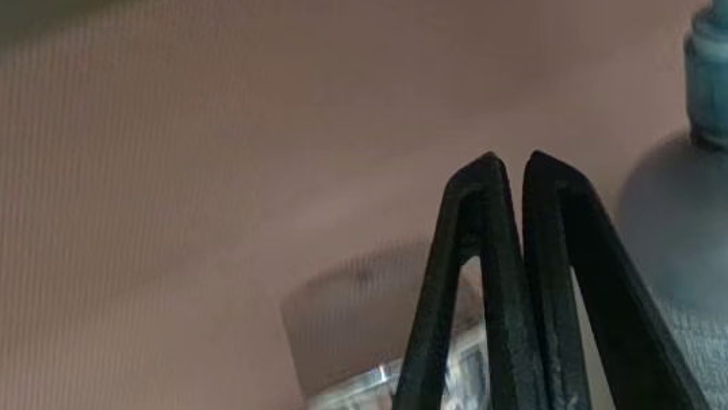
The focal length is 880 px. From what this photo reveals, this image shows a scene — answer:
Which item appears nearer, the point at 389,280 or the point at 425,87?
the point at 389,280

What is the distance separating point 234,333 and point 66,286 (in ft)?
0.177

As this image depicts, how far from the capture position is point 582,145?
0.989 feet

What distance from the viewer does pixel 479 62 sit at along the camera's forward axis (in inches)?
10.71

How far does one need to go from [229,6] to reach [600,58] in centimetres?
12.6

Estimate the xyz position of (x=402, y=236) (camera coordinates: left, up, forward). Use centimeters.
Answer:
(-1.3, -1.0, 28.8)

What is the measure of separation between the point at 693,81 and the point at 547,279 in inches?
5.51

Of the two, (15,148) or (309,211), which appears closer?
(15,148)

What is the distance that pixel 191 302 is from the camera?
0.268 m

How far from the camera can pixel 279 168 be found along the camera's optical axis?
10.26 inches

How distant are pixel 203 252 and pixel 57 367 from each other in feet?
0.173

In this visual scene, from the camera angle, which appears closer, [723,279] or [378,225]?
[723,279]

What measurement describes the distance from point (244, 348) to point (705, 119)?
156 mm

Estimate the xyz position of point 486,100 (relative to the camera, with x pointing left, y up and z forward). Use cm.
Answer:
(-3.9, 3.3, 27.9)

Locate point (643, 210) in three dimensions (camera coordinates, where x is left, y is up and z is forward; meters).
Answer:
(-0.079, -0.002, 0.243)

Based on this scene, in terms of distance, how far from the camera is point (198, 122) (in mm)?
245

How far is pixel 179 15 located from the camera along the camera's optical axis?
0.230m

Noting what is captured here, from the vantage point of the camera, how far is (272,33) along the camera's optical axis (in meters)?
0.243

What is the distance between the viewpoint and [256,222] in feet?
0.869

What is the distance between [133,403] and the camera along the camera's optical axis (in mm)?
276

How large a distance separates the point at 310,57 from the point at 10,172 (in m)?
0.084
